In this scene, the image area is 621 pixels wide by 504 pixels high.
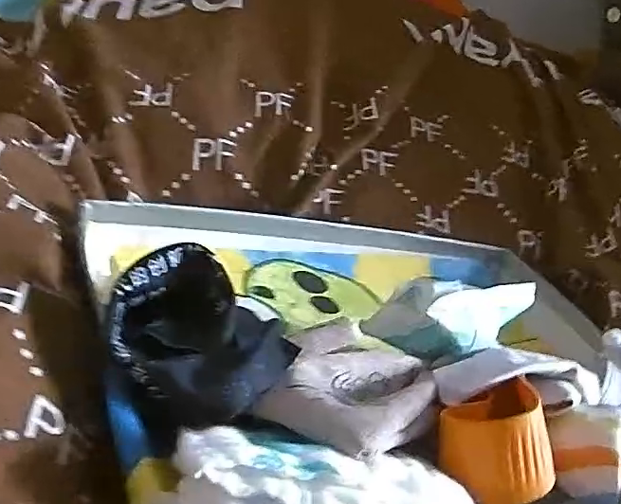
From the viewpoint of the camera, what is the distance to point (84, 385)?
0.960 ft

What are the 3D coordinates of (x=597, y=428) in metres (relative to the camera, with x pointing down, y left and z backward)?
(0.083, -0.142, -0.320)

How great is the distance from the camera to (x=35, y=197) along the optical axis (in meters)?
0.41

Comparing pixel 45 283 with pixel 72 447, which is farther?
pixel 45 283

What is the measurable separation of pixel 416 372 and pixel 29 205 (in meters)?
0.24

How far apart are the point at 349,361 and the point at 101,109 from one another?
0.33m

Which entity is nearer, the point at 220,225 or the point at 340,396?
the point at 340,396

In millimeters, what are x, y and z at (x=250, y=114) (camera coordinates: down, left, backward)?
(-115, 49, -583)

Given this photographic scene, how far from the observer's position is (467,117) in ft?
2.27

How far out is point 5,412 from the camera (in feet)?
0.77

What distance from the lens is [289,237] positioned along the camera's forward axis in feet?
1.65

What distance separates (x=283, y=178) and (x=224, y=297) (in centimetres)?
25.5

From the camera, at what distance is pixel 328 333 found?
32.6 cm

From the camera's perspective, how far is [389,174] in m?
0.62

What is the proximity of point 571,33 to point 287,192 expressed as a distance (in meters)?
0.93

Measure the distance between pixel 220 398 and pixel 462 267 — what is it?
34.4cm

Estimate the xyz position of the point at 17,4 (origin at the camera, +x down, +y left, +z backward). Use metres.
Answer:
(-0.296, 0.331, -0.737)

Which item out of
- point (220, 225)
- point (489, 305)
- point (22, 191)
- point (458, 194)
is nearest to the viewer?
point (489, 305)

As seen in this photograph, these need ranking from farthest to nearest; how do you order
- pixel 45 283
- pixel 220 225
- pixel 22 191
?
1. pixel 220 225
2. pixel 22 191
3. pixel 45 283

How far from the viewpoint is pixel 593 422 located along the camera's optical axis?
32.5cm

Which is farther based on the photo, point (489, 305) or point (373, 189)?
point (373, 189)

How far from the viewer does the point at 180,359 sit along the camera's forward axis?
0.28 meters

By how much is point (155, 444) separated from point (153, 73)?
0.40 meters
